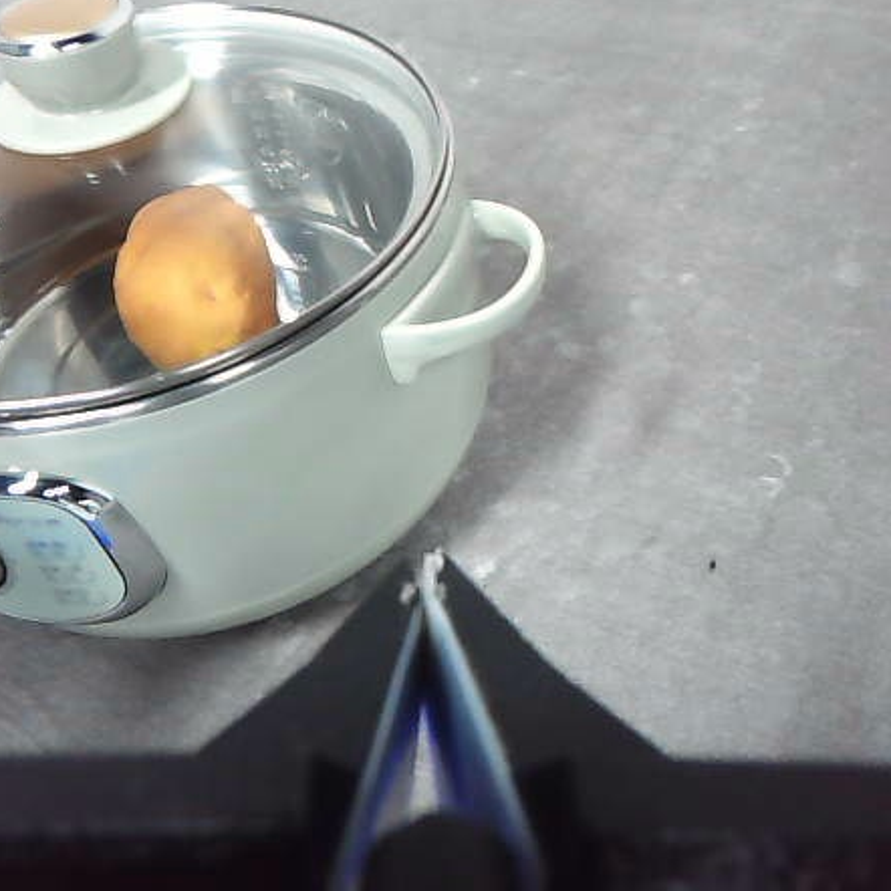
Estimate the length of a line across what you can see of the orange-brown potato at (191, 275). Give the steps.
Physical size ≈ 6.1 cm
Edges: (116, 300), (267, 250)
Apparent size = √((267 − 116)² + (300 − 250)²) = 159 px
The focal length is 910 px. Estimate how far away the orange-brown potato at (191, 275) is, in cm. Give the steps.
Depth = focal length × physical size / apparent size = 910 × 6.1 / 159 = 34.9 cm
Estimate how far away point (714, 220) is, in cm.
48.5
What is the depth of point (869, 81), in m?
0.552
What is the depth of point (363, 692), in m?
0.089
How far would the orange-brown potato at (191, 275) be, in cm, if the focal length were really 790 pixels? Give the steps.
Depth = focal length × physical size / apparent size = 790 × 6.1 / 159 = 30.3 cm
